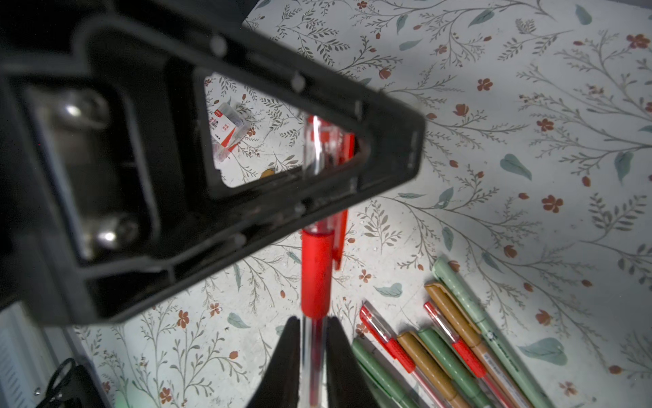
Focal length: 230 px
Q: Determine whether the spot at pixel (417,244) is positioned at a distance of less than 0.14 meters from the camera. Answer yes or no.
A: No
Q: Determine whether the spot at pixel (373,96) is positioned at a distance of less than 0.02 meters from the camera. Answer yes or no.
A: No
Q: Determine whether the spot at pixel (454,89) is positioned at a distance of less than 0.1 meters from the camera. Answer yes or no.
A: No
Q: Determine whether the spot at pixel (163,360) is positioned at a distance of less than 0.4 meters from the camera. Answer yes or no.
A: Yes
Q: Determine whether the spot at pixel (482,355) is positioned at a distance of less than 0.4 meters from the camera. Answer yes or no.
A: Yes
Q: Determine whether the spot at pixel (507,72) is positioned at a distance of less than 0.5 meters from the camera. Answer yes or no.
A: Yes
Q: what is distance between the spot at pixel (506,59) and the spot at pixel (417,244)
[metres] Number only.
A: 0.23
